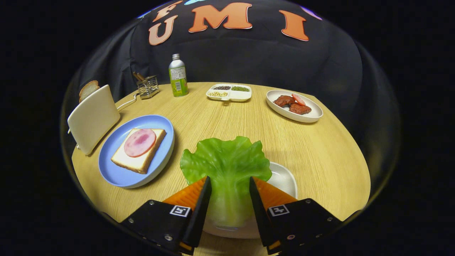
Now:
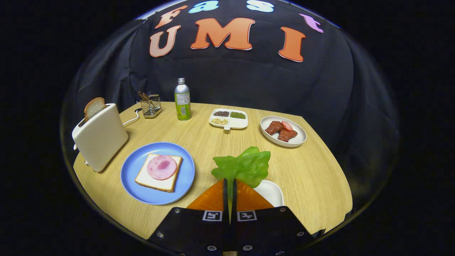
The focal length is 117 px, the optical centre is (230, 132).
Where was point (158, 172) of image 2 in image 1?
[133, 148]
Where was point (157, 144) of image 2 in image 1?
[142, 118]
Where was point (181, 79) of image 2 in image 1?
[175, 55]
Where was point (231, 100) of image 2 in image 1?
[234, 77]
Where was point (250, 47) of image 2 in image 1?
[250, 26]
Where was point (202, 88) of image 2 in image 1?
[202, 67]
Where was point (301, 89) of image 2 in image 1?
[310, 66]
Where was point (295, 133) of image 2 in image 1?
[309, 108]
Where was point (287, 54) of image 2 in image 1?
[290, 33]
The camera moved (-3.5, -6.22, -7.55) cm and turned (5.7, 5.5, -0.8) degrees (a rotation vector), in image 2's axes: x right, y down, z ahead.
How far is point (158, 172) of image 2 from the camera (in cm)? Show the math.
Same point in image 1: (133, 148)
Lens distortion: too large to triangulate
Depth ≈ 21.9 cm
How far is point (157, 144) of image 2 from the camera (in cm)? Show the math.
Same point in image 1: (142, 118)
Lens distortion: too large to triangulate
Depth ≈ 29.1 cm
